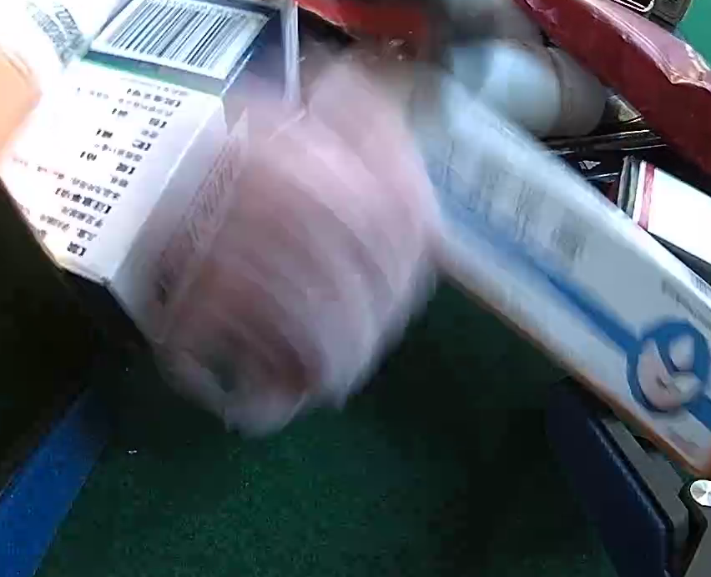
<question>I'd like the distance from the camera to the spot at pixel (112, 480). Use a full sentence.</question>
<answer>The spot at pixel (112, 480) sits 11.1 cm from the camera.</answer>
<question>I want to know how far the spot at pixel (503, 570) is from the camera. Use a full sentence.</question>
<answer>The spot at pixel (503, 570) sits 10.5 cm from the camera.</answer>
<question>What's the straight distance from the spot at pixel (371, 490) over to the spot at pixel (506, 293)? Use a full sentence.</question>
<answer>The distance of the spot at pixel (371, 490) from the spot at pixel (506, 293) is about 5.4 cm.</answer>
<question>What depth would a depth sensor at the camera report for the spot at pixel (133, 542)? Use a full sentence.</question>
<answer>The distance from the camera to the spot at pixel (133, 542) comes out to 10.4 cm.</answer>
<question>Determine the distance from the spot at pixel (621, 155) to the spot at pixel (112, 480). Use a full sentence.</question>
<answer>The distance separating the spot at pixel (621, 155) and the spot at pixel (112, 480) is roughly 17.4 cm.</answer>
